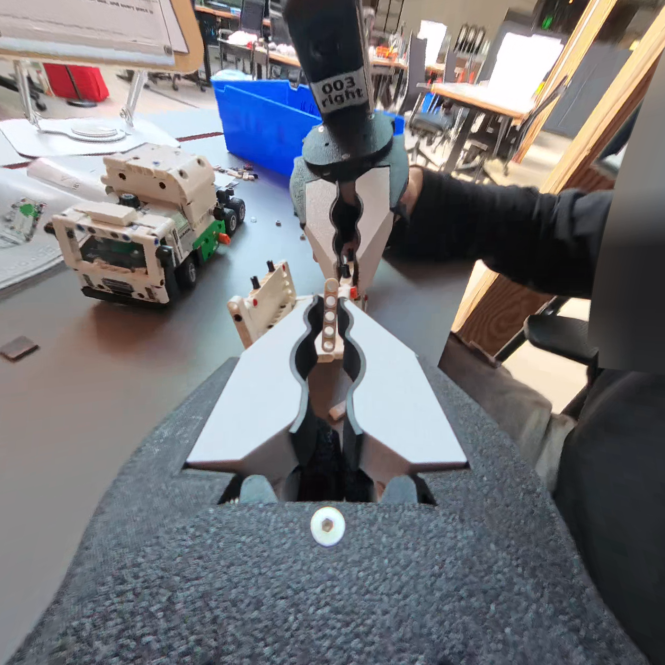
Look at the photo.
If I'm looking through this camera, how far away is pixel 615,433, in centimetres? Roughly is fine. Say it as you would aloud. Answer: Twenty-eight centimetres
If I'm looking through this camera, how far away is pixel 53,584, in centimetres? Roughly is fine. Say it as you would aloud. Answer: Thirteen centimetres
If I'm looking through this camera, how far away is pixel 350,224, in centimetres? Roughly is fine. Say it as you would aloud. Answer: Twenty-five centimetres
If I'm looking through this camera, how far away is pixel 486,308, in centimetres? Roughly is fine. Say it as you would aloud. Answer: Eighty-five centimetres
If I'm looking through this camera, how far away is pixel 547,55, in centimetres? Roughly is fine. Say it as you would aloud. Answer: Two hundred sixty-eight centimetres
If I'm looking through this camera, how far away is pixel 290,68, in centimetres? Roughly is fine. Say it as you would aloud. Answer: Two hundred eighty-three centimetres
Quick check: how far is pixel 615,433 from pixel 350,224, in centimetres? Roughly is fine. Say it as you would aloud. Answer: Thirty-three centimetres
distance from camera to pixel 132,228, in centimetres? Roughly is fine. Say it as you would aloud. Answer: Twenty centimetres
